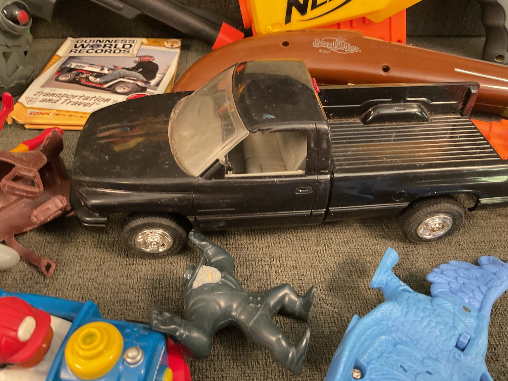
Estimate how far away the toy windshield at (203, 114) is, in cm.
20.4
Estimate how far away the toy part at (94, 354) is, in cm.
15.1
